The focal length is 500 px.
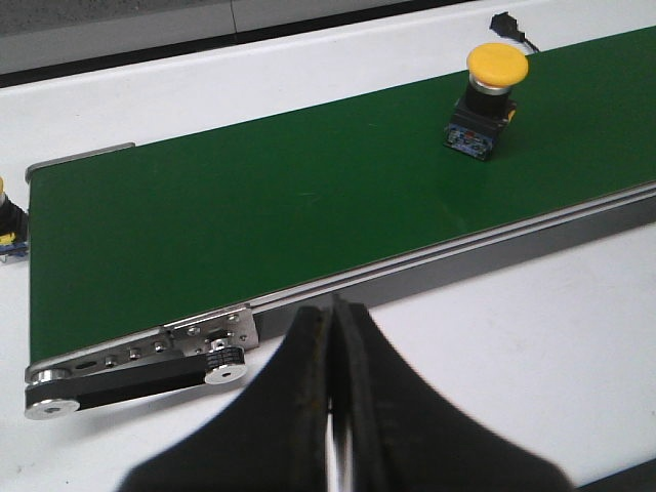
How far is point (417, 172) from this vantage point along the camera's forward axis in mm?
363

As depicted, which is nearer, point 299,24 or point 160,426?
point 160,426

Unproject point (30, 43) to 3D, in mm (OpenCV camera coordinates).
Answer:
(-289, -174, 490)

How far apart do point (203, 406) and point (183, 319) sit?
0.251 feet

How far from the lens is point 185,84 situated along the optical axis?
51.5 centimetres

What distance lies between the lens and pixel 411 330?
1.215 feet

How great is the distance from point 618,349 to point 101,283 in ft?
1.16

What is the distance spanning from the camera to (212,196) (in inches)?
13.93

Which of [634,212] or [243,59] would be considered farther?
[243,59]

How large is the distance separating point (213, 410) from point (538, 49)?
0.48m

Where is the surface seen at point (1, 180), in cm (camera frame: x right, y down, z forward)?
(-23.3, -3.0, 36.1)

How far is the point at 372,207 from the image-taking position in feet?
1.14

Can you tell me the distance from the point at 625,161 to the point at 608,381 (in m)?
0.16

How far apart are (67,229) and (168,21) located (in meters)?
0.27

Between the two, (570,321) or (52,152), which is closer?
(570,321)

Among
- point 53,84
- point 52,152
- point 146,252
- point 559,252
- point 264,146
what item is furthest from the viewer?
point 53,84

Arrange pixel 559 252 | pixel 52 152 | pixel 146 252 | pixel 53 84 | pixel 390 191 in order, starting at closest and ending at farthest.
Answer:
1. pixel 146 252
2. pixel 390 191
3. pixel 559 252
4. pixel 52 152
5. pixel 53 84

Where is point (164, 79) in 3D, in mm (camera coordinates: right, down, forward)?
(-169, -147, 518)

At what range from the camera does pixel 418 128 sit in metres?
0.39

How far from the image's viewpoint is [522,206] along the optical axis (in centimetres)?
34.5

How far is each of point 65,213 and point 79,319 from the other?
0.08 m

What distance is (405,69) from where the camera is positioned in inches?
20.79

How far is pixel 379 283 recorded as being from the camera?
1.148ft
